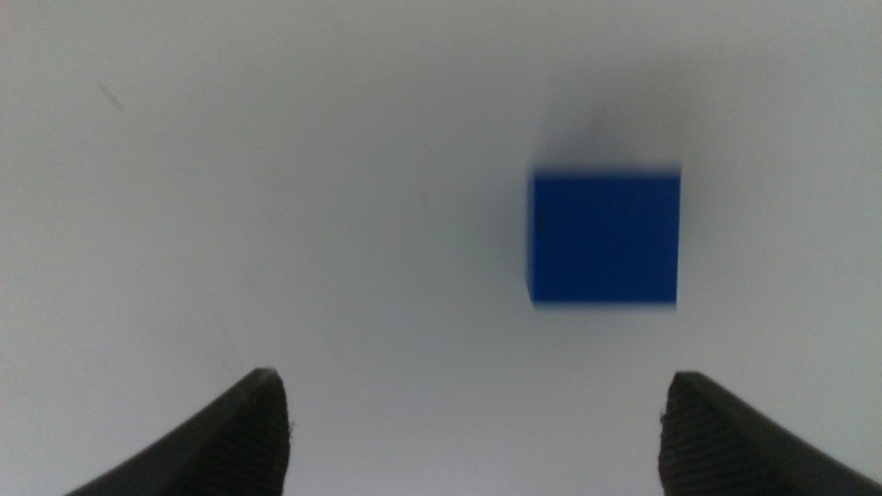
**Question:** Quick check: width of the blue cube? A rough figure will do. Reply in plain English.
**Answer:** The real width of the blue cube is roughly 49 millimetres.

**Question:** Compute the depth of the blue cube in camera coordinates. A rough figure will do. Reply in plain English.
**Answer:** The z-distance from the camera to the blue cube is 214 millimetres.

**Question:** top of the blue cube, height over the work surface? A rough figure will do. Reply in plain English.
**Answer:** The top of the blue cube is 57 millimetres above the work surface.

